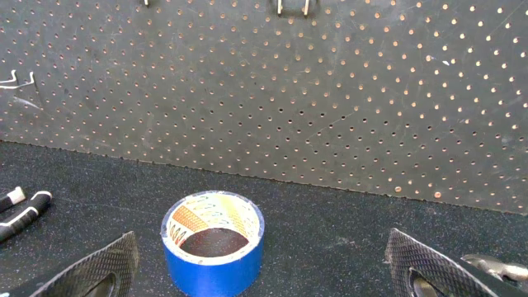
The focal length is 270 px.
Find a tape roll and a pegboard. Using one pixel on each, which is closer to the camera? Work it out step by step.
Tape roll: at (220, 275), depth ≈ 21.3 cm
Pegboard: at (358, 97), depth ≈ 31.9 cm
Depths: 21.3 < 31.9
Closer to the camera: tape roll
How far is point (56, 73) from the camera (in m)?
0.366
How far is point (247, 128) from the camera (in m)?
0.359
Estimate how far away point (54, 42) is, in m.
0.348
